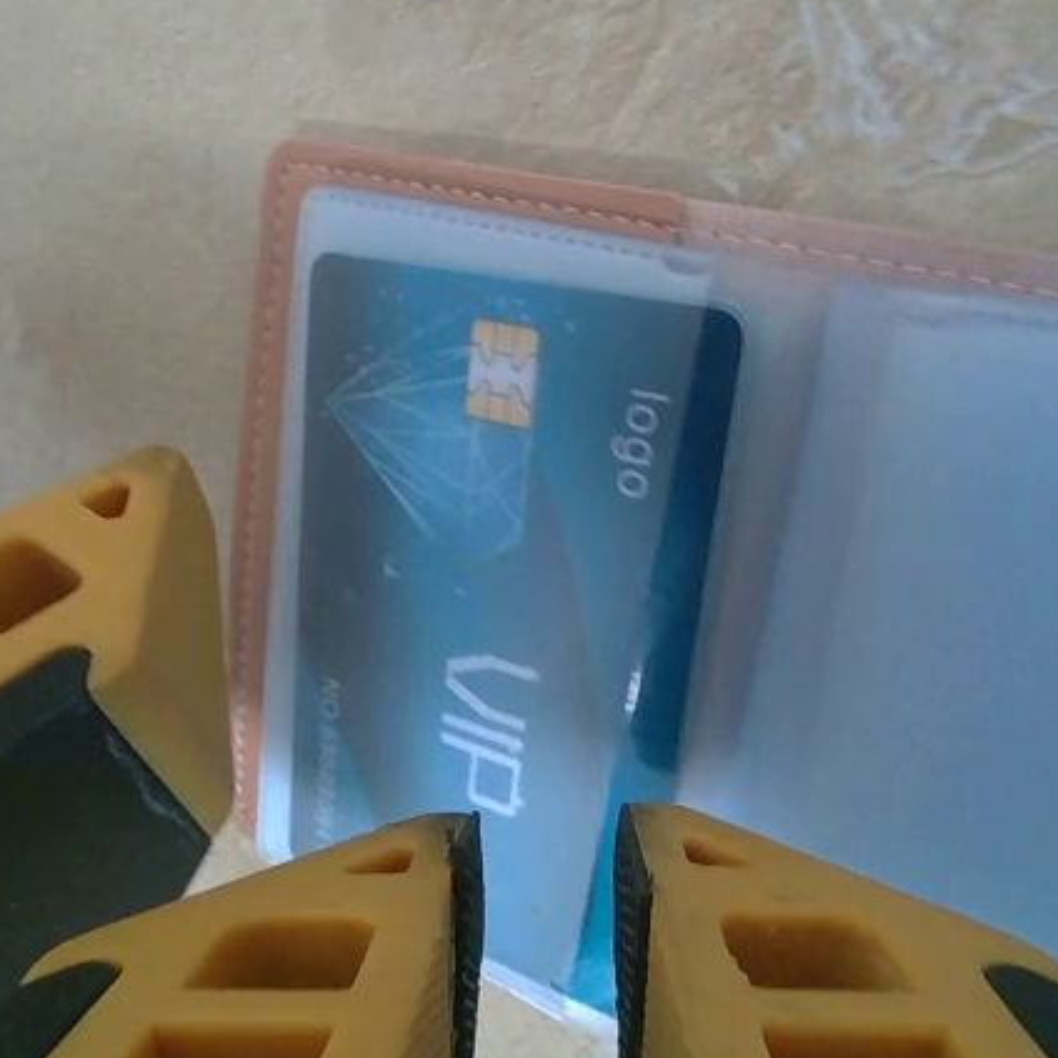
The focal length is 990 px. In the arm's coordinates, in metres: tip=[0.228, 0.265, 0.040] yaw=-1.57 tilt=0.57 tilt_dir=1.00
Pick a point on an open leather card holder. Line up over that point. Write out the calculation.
Open leather card holder: pixel (278, 403)
Spot straight below the gripper: (637, 771)
Offset right in the picture ≈ -0.059 m
Offset up in the picture ≈ 0.039 m
Picture right, in the arm's axes = (cos(yaw), sin(yaw)) = (cos(-1.57), sin(-1.57)) = (0.001, -1.000)
Picture up, in the arm's axes = (-sin(yaw), cos(yaw)) = (1.000, 0.001)
Move = offset right · picture right + offset up · picture up = -0.059 · (0.001, -1.000) + 0.039 · (1.000, 0.001) = (0.039, 0.059) m
Goal = tip + move = (0.228, 0.265) + (0.039, 0.059) = (0.267, 0.324) m
Distance to move = √(0.039² + 0.059²) = 0.071 m
Already lined up (within 0.02 m)? 0.071 ≥ 0.02, so no
